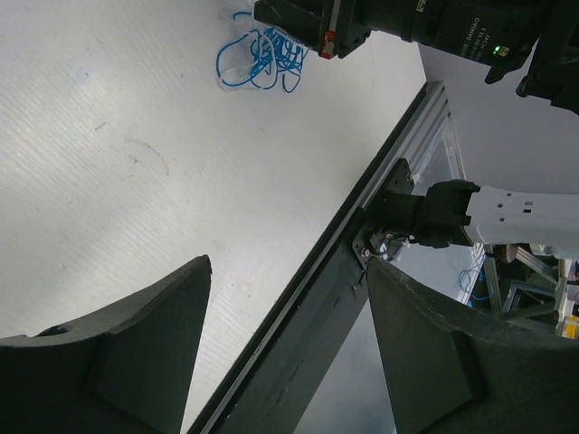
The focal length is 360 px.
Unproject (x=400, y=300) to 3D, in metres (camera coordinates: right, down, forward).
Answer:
(0.032, 0.023, 0.105)

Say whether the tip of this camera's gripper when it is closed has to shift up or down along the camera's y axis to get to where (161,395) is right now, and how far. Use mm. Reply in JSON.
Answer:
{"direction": "down", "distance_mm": 30}

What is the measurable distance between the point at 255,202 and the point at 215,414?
237 millimetres

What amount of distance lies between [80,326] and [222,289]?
299mm

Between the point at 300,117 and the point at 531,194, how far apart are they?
0.947 feet

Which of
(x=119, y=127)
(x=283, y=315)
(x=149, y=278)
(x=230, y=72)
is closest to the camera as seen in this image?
(x=119, y=127)

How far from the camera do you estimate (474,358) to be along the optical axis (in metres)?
0.06

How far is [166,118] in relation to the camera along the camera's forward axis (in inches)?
11.98

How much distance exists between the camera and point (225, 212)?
0.36 meters

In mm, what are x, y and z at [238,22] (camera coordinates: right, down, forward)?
(-52, -195, 342)

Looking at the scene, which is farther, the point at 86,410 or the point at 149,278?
the point at 149,278

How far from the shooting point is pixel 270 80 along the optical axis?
15.03 inches

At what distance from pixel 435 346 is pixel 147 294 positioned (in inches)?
3.02

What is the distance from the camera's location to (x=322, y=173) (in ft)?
1.52

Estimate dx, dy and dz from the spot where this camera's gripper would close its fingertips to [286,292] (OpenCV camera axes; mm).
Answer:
(-5, 70, 296)

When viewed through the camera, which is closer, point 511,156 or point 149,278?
point 149,278

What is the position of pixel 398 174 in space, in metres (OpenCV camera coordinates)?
(0.177, -0.079, 0.590)

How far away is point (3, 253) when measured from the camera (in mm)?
235

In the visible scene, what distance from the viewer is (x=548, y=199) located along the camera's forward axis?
0.40 m

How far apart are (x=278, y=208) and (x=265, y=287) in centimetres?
9.3

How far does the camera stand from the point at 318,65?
1.417ft

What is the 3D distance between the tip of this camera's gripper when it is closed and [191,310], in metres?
0.04

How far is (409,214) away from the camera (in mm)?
524

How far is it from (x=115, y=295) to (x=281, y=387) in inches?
10.17

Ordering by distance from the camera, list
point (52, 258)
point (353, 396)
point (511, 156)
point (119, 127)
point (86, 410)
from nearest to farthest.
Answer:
point (86, 410)
point (52, 258)
point (119, 127)
point (353, 396)
point (511, 156)

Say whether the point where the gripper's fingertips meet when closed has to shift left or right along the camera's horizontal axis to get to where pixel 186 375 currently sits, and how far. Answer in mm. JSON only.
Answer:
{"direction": "left", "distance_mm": 33}

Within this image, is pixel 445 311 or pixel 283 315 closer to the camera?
pixel 445 311
